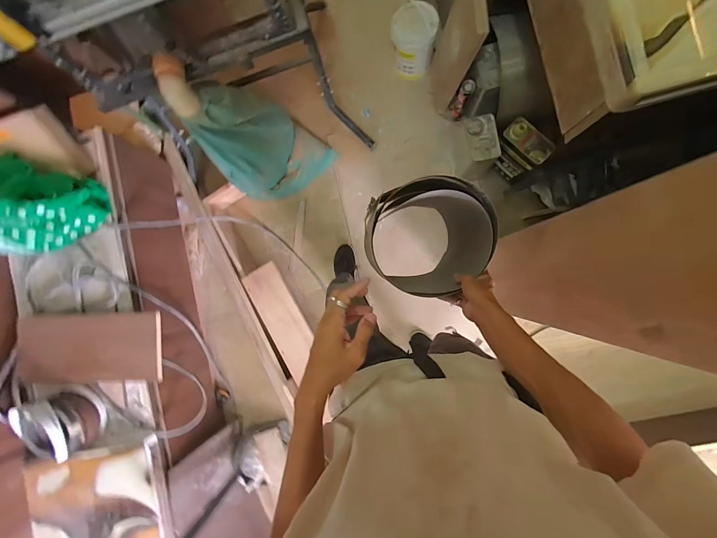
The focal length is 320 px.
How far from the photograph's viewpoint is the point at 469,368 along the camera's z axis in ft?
1.530

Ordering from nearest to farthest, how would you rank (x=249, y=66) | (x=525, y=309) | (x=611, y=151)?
(x=525, y=309)
(x=249, y=66)
(x=611, y=151)

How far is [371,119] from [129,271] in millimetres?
1119

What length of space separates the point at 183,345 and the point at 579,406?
1239 mm

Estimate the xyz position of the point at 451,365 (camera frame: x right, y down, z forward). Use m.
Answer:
(0.139, 0.143, 0.474)

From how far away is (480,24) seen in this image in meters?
0.878

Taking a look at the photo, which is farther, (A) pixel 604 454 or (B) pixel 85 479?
(B) pixel 85 479

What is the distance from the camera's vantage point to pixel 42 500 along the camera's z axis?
103.4cm

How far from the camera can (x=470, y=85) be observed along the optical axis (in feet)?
3.724

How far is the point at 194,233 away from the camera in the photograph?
1.498 m

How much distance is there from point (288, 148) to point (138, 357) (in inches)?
36.93

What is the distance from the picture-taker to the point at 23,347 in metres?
1.039

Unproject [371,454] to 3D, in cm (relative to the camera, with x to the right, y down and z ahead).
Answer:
(1.2, 17.6, 30.3)

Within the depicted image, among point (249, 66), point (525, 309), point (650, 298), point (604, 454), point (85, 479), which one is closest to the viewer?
point (604, 454)

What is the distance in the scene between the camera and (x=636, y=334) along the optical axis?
40.3 centimetres

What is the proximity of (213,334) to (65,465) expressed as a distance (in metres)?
0.629

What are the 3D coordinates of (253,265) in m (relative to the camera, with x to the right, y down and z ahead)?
(-0.464, -0.015, 1.399)

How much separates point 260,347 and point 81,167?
0.896 metres

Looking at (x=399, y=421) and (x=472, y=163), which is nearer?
(x=399, y=421)

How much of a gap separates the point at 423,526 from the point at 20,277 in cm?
156.6

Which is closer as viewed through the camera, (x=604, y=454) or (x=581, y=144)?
(x=604, y=454)

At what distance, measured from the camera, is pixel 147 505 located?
1.004m

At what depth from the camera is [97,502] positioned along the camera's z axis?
988 millimetres
